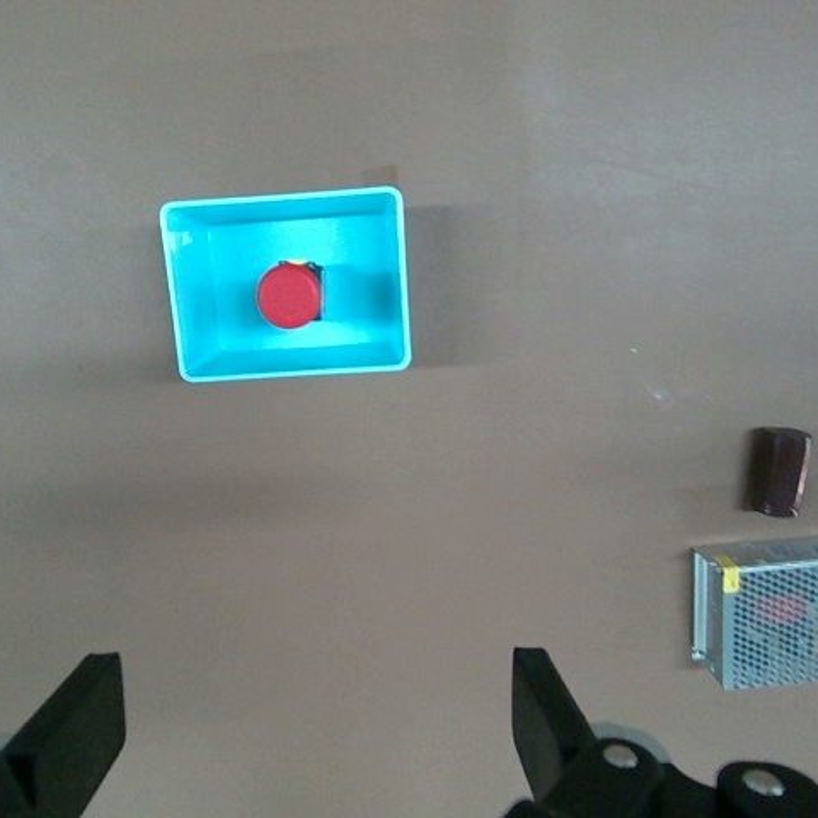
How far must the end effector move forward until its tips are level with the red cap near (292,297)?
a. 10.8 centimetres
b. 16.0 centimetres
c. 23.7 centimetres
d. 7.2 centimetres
c. 23.7 centimetres
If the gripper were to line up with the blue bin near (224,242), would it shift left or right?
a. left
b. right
a. left
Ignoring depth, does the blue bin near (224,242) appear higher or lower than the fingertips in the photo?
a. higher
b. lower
a. higher
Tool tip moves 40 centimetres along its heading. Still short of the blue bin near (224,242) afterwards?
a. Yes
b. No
b. No
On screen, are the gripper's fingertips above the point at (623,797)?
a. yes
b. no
a. yes
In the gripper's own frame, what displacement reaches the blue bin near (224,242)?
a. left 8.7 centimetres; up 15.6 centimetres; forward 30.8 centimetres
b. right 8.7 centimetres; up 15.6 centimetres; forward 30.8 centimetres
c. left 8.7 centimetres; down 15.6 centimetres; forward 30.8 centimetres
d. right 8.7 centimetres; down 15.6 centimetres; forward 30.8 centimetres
a. left 8.7 centimetres; up 15.6 centimetres; forward 30.8 centimetres
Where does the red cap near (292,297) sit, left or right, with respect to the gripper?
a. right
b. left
b. left
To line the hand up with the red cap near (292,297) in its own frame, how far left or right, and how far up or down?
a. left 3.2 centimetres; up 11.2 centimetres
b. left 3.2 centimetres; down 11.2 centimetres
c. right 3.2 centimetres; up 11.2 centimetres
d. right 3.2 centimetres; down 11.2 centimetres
a. left 3.2 centimetres; up 11.2 centimetres
